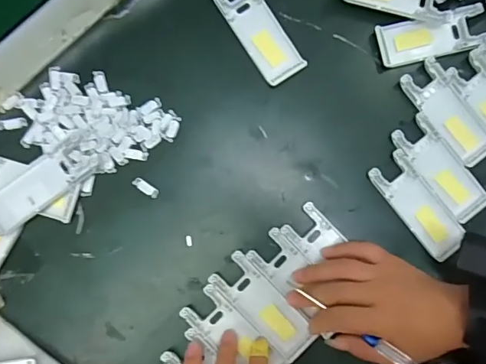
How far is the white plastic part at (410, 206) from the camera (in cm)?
42.3
